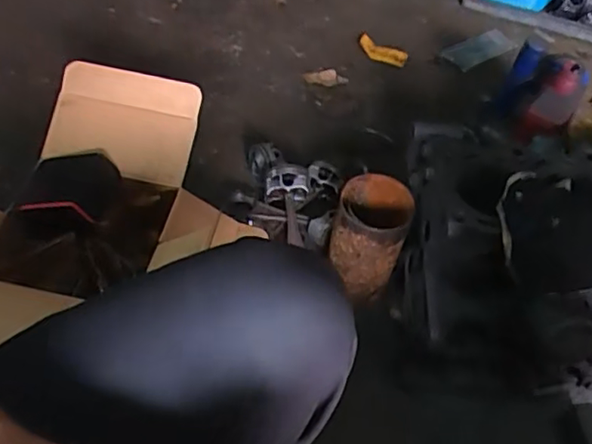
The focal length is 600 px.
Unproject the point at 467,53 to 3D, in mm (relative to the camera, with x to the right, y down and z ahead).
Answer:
(369, -364, 1291)

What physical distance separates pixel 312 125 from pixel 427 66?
0.296 m

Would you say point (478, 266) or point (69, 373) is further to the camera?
point (478, 266)

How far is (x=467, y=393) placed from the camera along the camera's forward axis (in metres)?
0.808

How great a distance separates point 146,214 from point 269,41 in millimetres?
593

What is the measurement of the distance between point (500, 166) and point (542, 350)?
0.214m

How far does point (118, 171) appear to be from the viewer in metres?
0.793

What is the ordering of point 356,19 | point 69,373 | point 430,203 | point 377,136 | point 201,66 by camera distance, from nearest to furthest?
point 69,373, point 430,203, point 377,136, point 201,66, point 356,19

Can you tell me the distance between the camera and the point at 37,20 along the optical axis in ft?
4.385

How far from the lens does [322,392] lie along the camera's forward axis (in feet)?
1.248

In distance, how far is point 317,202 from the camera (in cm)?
96.8

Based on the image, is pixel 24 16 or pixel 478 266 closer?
pixel 478 266

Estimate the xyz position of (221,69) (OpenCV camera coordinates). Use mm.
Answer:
(-151, -308, 1213)

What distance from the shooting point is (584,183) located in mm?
711

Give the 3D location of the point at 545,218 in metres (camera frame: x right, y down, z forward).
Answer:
(0.275, -0.004, 0.659)

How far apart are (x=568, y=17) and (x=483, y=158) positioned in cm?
83.1

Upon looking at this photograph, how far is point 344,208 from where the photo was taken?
76.8 centimetres

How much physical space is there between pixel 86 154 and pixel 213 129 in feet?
0.982

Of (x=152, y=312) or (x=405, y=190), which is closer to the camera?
(x=152, y=312)

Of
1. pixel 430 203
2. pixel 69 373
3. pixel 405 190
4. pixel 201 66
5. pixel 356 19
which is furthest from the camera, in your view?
pixel 356 19

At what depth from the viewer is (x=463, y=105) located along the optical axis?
1096mm

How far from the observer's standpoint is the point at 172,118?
813 millimetres

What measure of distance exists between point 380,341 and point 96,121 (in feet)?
1.637
